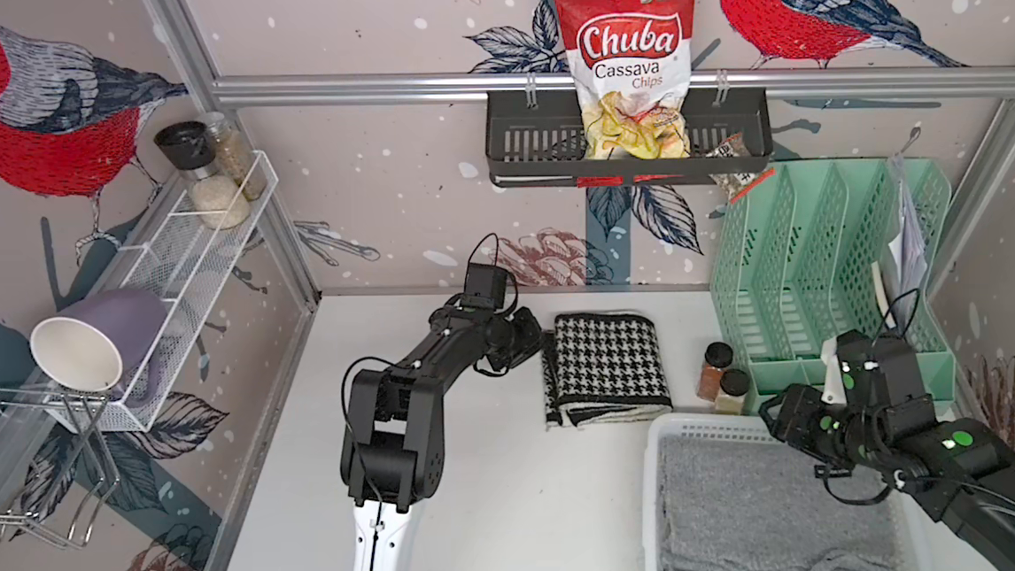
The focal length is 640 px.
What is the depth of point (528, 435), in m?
1.031
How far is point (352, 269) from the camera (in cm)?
124.5
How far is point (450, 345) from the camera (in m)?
0.773
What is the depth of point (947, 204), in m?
1.012
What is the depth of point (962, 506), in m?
0.513
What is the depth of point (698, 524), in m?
0.830
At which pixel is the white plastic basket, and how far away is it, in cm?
(655, 561), 80.5 cm
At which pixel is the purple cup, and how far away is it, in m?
(94, 344), 0.619 m
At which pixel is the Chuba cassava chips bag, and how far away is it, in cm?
(632, 97), 86.6 cm
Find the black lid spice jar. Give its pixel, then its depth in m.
(220, 202), 0.845 m
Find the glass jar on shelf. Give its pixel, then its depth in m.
(232, 150), 0.862 m
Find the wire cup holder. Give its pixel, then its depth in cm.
(35, 461), 68.0 cm
